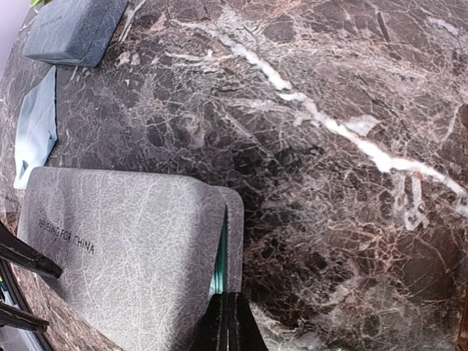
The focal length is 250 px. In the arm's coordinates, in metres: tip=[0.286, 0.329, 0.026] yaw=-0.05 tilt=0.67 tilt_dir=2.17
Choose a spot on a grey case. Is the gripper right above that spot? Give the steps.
Grey case: pixel (72, 31)
Where the gripper would land: (228, 303)
Error right in the picture ~ -0.114 m
Error up in the picture ~ 0.159 m
Picture right, in the arm's axes = (cos(yaw), sin(yaw)) = (cos(-0.05), sin(-0.05)) = (0.999, -0.050)
Picture up, in the arm's axes = (-sin(yaw), cos(yaw)) = (0.050, 0.999)
Move = error right * picture right + error up * picture up = -0.114 * (0.999, -0.050) + 0.159 * (0.050, 0.999) = (-0.106, 0.165) m
New position = tip + move = (0.286, 0.329) + (-0.106, 0.165) = (0.180, 0.494) m
Distance to move = sqrt((-0.106)**2 + 0.165**2) = 0.196 m
Lined up (within 0.02 m)? 0.196 >= 0.02, so no
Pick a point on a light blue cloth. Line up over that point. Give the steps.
Light blue cloth: pixel (36, 131)
Where the gripper would land: (228, 303)
Error right in the picture ~ -0.237 m
Error up in the picture ~ 0.109 m
Picture right, in the arm's axes = (cos(yaw), sin(yaw)) = (cos(-0.05), sin(-0.05)) = (0.999, -0.050)
Picture up, in the arm's axes = (-sin(yaw), cos(yaw)) = (0.050, 0.999)
Move = error right * picture right + error up * picture up = -0.237 * (0.999, -0.050) + 0.109 * (0.050, 0.999) = (-0.231, 0.121) m
New position = tip + move = (0.286, 0.329) + (-0.231, 0.121) = (0.055, 0.450) m
Distance to move = sqrt((-0.231)**2 + 0.121**2) = 0.261 m
Lined up before the move (within 0.02 m)? 0.261 >= 0.02, so no
